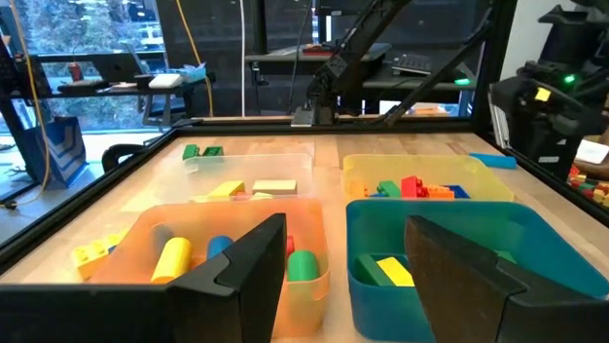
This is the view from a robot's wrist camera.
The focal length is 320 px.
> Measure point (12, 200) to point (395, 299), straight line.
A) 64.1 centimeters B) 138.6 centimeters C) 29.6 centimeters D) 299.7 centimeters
D)
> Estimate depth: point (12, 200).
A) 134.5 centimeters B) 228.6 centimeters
B)
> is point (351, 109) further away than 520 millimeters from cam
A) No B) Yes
B)
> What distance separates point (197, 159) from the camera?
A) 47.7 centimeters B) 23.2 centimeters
A)
